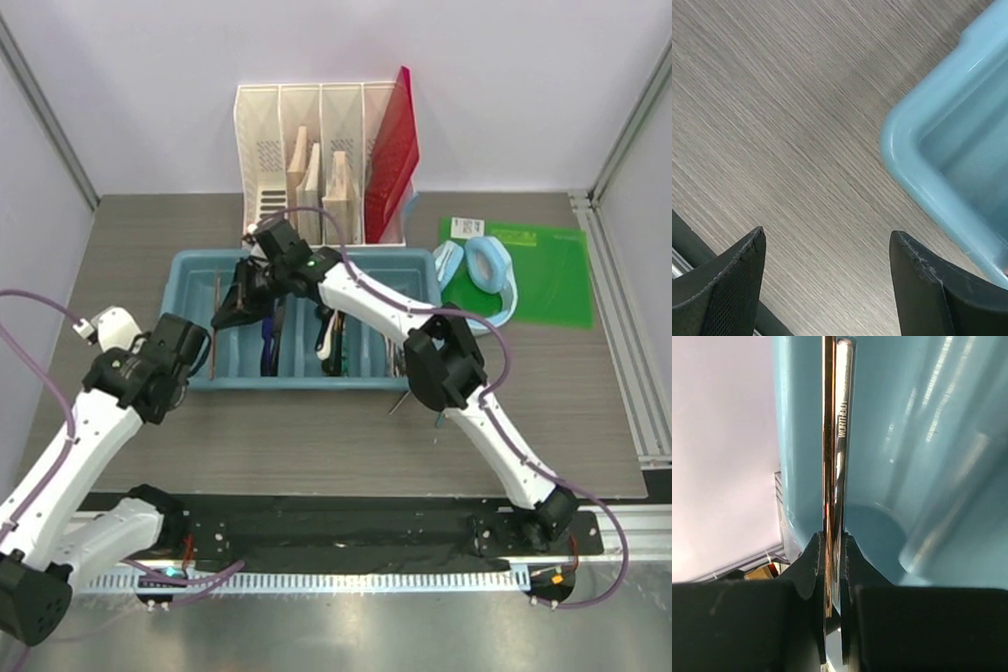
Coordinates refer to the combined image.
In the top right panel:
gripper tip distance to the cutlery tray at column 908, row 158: 75 mm
